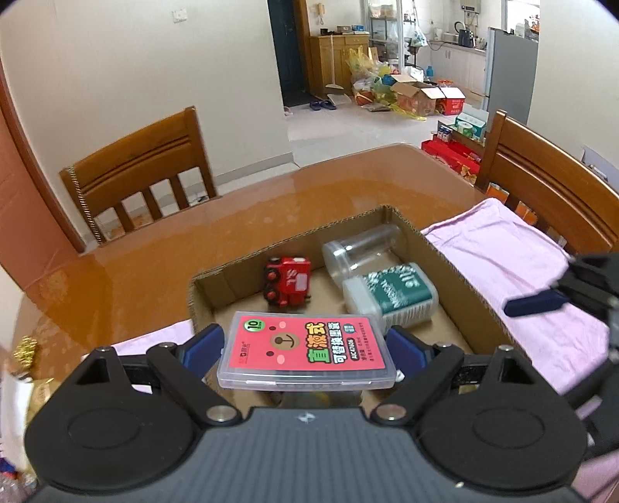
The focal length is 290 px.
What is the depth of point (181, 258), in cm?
41.3
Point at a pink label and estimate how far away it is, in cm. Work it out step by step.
Location: (267, 343)
Opposite edges: (235, 340), (378, 346)
Size in the image = √((378 − 235)² + (346 − 340)²) = 143 px
Physical size ≈ 7.1 cm
Distance from the camera = focal length × physical size / size in the image = 290 × 7.1 / 143 = 14.4 cm
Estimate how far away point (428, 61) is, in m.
3.433
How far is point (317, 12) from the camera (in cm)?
265.0
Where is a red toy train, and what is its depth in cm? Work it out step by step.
Location: (286, 274)
Opposite edges: (285, 306), (288, 257)
Size in the image = √((288 − 285)² + (306 − 257)²) = 49 px
Physical size ≈ 5.4 cm
Distance from the camera = focal length × physical size / size in the image = 290 × 5.4 / 49 = 32.0 cm
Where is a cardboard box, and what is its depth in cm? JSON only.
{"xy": [418, 98], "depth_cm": 250.2}
